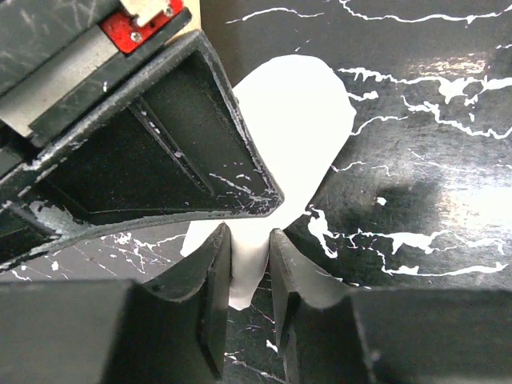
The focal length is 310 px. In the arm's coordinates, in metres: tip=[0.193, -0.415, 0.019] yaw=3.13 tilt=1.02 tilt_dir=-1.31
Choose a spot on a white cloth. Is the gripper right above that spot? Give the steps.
White cloth: at (298, 111)
Going straight down, the gripper lands at: (259, 235)
Offset right in the picture ≈ 0.020 m
Offset up in the picture ≈ 0.060 m
Picture right, in the arm's axes = (cos(yaw), sin(yaw)) = (cos(3.13), sin(3.13)) = (-1.000, 0.012)
Picture up, in the arm's axes = (-sin(yaw), cos(yaw)) = (-0.012, -1.000)
Move = offset right × picture right + offset up × picture up = 0.020 × (-1.000, 0.012) + 0.060 × (-0.012, -1.000) = (-0.021, -0.060) m
Target = tip + move = (0.193, -0.415) + (-0.021, -0.060) = (0.172, -0.475) m
Distance to move = √((-0.021)² + (-0.060)²) = 0.064 m
Lined up (within 0.02 m)? 0.064 ≥ 0.02, so no
